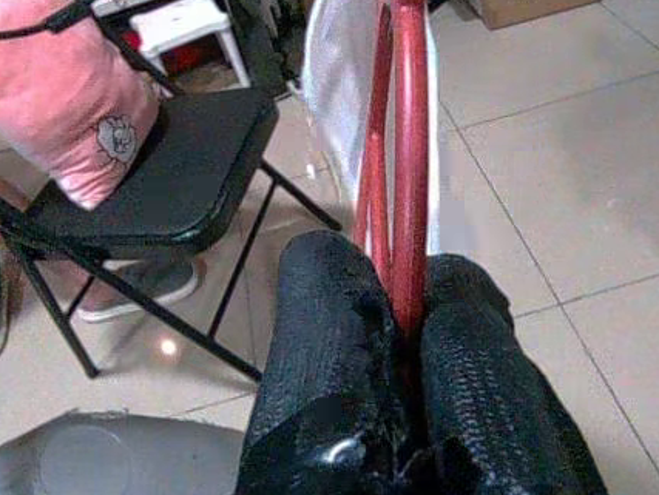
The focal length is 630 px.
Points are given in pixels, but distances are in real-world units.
how far between the point at [96, 384] and the point at [8, 130]
Estimated: 58.3 centimetres.
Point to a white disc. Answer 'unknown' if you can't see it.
unknown
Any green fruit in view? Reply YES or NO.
NO.
